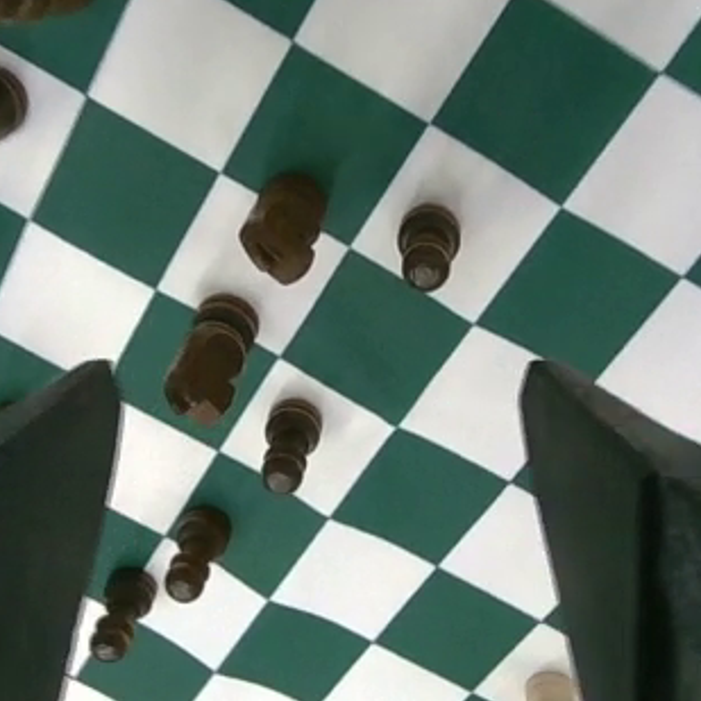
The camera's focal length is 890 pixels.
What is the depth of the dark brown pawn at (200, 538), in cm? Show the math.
True span ≈ 2.8 cm
Edge pixels: (190, 599), (207, 505)
Span in the image = √((207 − 190)² + (599 − 505)²) = 96 px
Distance from the camera = focal length × true span ÷ span in the image = 890 × 2.8 ÷ 96 = 26.0 cm
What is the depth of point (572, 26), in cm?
19.7
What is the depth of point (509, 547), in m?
0.257
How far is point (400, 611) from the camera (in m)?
0.271
